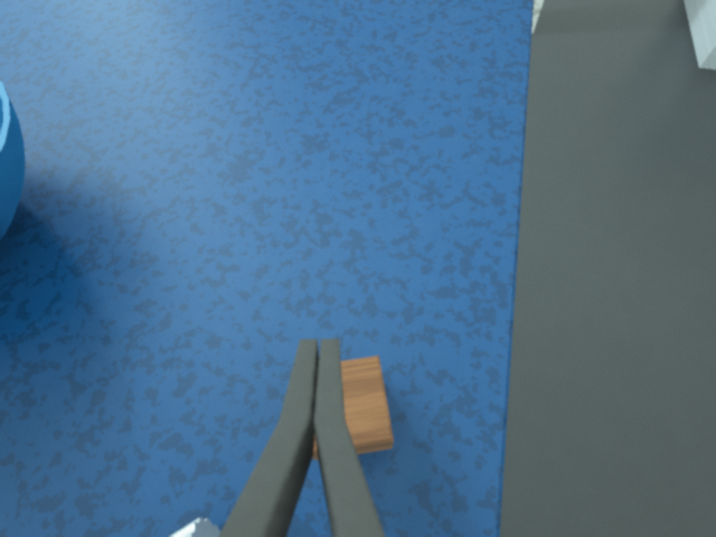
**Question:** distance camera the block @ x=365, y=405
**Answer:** It's 15.3 cm away.

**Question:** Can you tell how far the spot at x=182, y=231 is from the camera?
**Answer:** The camera is 23.3 cm from the spot at x=182, y=231.

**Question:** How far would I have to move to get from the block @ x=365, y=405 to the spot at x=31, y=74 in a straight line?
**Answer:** 35.1 cm or so.

